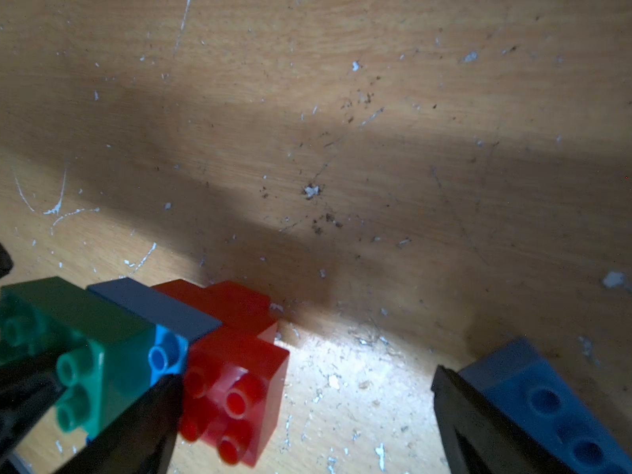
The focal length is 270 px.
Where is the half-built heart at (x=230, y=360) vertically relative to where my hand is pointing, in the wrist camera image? Up 0.6 inches
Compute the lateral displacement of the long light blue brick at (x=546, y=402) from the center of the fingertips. Right 3.0 inches
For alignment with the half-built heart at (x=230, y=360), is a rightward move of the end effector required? No
